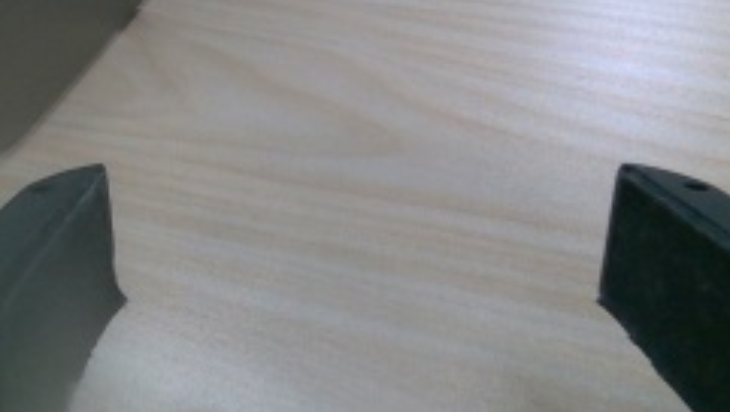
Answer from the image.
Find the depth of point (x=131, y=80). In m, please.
0.172

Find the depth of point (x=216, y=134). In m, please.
0.160

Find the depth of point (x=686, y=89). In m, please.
0.172

